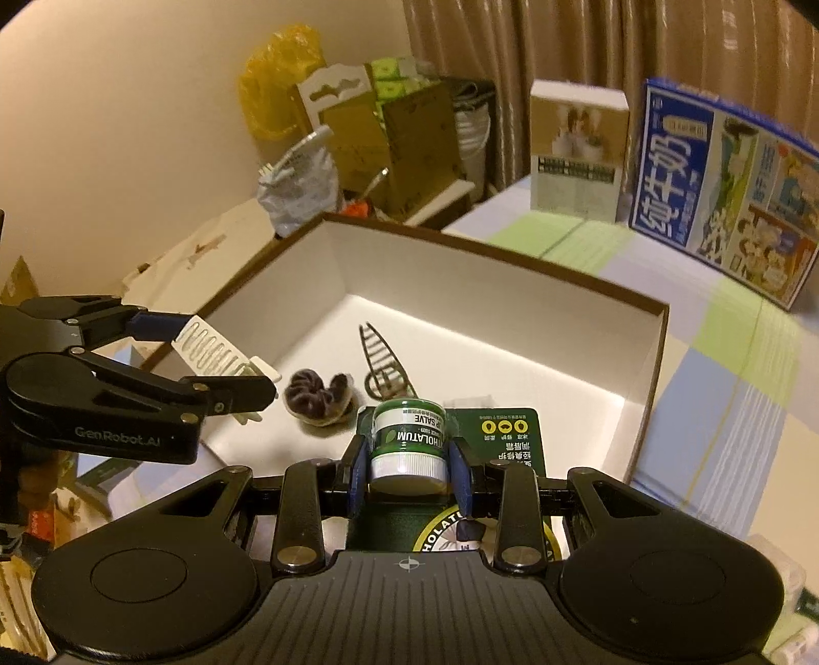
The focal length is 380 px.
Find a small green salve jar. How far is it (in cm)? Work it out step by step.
Position in the image: (407, 440)
Edges: (409, 398), (409, 496)
Apparent span = 496 - 398 = 98 px
Real span ≈ 3.6 cm
Depth = focal length * real span / apparent span = 380 * 3.6 / 98 = 14.0 cm
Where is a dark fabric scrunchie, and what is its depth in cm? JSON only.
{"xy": [318, 394], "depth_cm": 32.5}
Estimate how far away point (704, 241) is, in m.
0.389
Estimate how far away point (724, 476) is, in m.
0.240
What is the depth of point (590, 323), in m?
0.283
